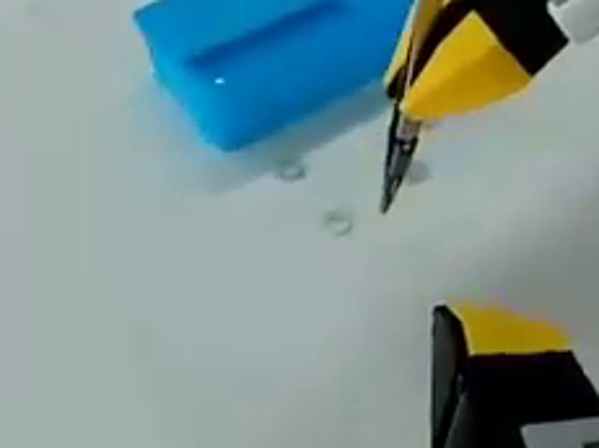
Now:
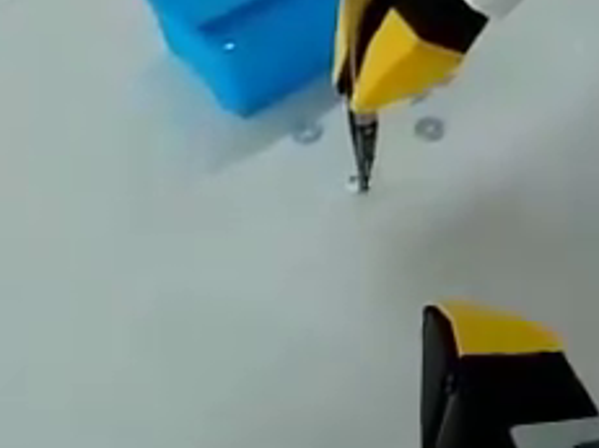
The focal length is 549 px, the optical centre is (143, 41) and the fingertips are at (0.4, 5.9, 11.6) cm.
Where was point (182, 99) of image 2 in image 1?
[172, 129]
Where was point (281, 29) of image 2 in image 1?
[271, 66]
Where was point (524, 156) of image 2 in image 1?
[527, 198]
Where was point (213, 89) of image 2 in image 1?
[198, 122]
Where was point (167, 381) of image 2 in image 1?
[150, 402]
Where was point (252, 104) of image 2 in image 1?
[238, 139]
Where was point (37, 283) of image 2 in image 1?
[21, 300]
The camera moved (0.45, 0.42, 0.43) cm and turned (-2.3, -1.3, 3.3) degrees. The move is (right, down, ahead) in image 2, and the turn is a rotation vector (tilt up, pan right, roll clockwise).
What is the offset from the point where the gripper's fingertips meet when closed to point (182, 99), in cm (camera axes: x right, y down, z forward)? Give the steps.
Match in image 1: (172, 129)
Lens distortion: small
With the camera's turn undone = (172, 129) rotated by (2.3, 1.3, -3.3) degrees = (189, 104)
Shift in x = 189 − 182 = 7 px, too small to triangulate
Depth by eye ≈ 34.9 cm
Right of the camera = (x − centre x) × depth ÷ focal length = (182 − 143) × 34.9 ÷ 549 = 2.5 cm
Down from the camera = (y − centre y) × depth ÷ focal length = (99 − 41) × 34.9 ÷ 549 = 3.7 cm
Offset = (right, down, depth) − fingertips = (2.5, 3.7, 34.9) − (0.4, 5.9, 11.6) = (2.1, -2.2, 23.3) cm
Between the fingers? no
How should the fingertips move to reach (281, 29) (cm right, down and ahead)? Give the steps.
Match in image 1: (271, 66)
Lens distortion: small
With the camera's turn undone = (271, 66) rotated by (2.3, 1.3, -3.3) degrees = (285, 36)
Shift in y = 36 − 29 = 7 px, too small to triangulate
Depth by eye ≈ 29.4 cm
Right of the camera ≈ 7.6 cm
Down from the camera ≈ -0.7 cm
Offset = (right, down, depth) − fingertips = (7.6, -0.7, 29.4) − (0.4, 5.9, 11.6) = (7.2, -6.6, 17.8) cm
Between the fingers? no
